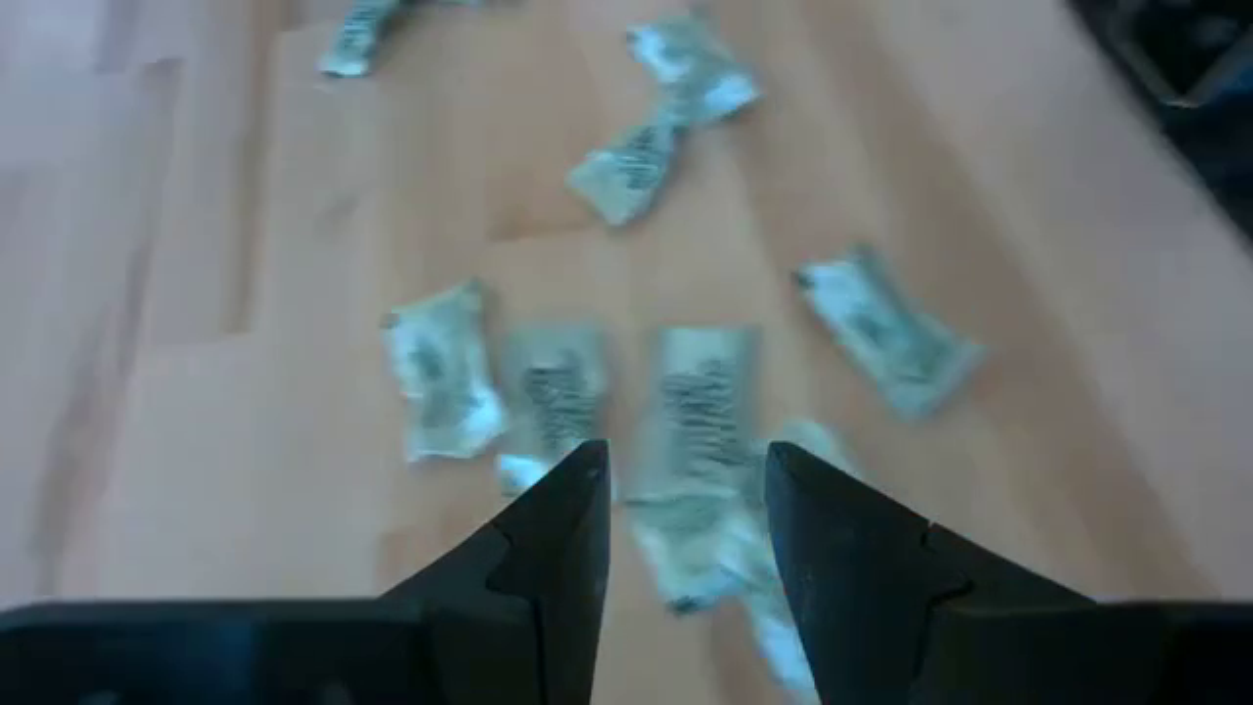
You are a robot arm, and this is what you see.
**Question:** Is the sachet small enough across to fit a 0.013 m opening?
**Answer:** no

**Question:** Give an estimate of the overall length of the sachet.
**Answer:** 0.082 m

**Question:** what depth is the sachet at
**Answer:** 0.184 m

